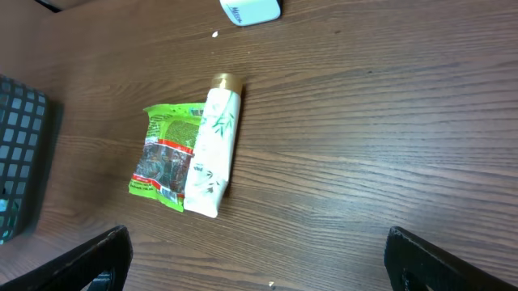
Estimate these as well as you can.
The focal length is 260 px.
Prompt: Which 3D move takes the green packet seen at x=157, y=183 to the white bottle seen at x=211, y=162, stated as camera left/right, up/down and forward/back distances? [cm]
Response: 9.6 to the right, 3.7 up, 5.1 back

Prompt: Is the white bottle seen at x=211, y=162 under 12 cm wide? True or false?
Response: True

